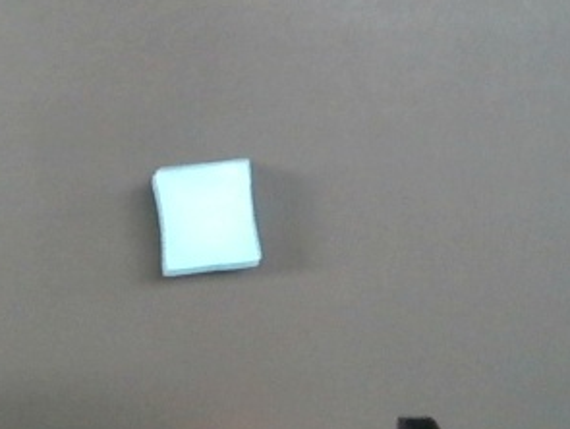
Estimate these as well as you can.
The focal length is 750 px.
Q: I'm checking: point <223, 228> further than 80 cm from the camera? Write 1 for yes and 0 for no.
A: 0
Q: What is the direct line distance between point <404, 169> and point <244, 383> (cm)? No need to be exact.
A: about 19 cm
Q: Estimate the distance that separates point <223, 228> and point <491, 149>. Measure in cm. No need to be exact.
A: about 20 cm
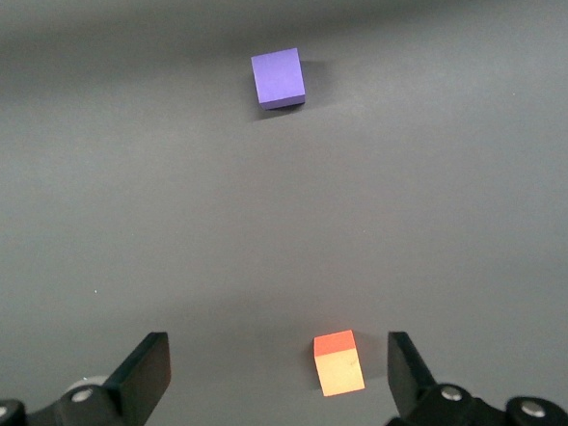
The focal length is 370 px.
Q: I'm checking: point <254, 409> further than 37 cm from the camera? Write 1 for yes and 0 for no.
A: 1
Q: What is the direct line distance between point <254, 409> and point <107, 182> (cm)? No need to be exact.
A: about 43 cm
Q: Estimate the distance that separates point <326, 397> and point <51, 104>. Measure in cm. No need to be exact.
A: about 62 cm
